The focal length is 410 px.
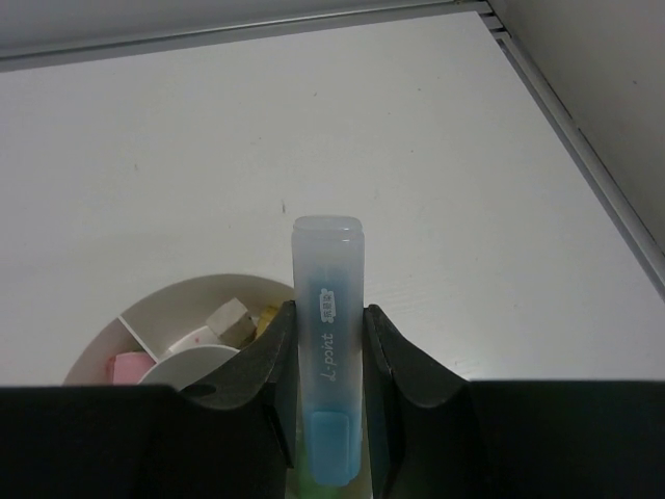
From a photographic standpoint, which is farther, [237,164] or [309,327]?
[237,164]

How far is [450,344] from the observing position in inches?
11.47

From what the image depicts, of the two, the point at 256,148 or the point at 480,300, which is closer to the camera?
the point at 480,300

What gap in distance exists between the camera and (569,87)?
0.440 m

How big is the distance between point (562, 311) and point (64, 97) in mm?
472

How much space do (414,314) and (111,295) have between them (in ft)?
0.724

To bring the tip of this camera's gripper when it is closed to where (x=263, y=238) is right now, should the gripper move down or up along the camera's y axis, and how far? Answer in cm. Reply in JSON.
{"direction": "up", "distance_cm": 3.4}

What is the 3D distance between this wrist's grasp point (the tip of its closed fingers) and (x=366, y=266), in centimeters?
16.9

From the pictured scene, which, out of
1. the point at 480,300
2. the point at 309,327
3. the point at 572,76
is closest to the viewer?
the point at 309,327

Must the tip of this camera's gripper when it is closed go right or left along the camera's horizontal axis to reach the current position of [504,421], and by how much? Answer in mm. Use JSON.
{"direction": "right", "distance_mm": 17}

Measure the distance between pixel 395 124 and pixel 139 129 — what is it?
23.3cm

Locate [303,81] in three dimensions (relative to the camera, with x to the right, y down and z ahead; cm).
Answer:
(-3.6, -17.1, 40.2)

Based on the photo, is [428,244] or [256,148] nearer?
[428,244]

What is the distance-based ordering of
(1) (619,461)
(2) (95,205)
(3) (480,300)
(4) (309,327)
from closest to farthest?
1. (1) (619,461)
2. (4) (309,327)
3. (3) (480,300)
4. (2) (95,205)

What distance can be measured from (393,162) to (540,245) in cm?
14.1

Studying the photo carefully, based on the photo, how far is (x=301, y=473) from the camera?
0.162 m

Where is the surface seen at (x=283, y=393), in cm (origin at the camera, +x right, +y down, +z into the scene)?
(-1.2, 3.0, 8.9)

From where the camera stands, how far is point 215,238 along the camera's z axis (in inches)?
12.58

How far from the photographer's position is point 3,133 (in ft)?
1.169

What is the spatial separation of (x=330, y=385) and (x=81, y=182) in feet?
1.016

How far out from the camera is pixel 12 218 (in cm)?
31.9

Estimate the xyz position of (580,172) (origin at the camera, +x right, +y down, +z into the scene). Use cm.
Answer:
(21.8, -7.5, 36.8)

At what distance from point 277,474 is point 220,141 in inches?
13.03

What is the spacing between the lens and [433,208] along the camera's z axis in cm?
34.2

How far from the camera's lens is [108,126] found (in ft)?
1.200

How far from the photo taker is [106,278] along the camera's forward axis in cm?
30.1

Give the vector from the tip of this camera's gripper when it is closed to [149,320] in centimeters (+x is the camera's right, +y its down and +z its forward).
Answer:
(-9.4, 1.2, 5.6)
